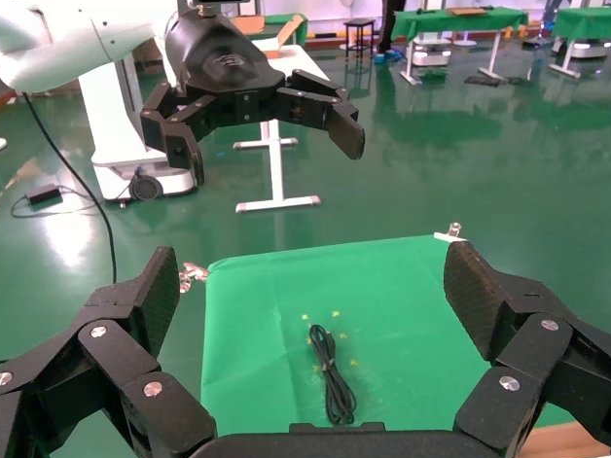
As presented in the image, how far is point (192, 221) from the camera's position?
2.09 metres

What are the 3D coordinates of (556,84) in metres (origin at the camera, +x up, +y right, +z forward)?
(1.321, 2.277, 3.974)

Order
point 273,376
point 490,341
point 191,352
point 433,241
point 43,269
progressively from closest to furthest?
point 490,341 → point 273,376 → point 433,241 → point 191,352 → point 43,269

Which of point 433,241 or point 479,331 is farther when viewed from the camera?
point 433,241

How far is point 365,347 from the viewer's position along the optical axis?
0.74m

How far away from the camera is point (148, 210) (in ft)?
7.12

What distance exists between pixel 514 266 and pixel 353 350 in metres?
1.28

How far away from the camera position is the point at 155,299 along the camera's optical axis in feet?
0.40

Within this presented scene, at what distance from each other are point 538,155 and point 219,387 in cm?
265.6

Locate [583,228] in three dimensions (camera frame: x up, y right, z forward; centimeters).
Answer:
(0.4, 127.5, 200.5)

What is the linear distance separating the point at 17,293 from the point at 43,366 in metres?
1.95

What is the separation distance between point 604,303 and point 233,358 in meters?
1.49

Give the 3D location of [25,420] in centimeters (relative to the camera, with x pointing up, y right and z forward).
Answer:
(-3.7, -5.4, 7.8)

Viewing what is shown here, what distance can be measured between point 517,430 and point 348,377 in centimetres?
64.7

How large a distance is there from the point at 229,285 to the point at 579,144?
282.1 cm

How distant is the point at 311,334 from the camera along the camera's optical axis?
2.429 feet

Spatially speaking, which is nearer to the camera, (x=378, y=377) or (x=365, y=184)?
(x=378, y=377)

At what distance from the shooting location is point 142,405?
0.250 feet

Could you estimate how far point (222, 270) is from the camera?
90.2cm

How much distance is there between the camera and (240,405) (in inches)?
25.01

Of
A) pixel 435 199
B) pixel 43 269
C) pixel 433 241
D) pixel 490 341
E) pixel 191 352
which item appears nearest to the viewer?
pixel 490 341

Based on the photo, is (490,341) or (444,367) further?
(444,367)

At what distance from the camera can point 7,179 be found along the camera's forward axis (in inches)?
99.22
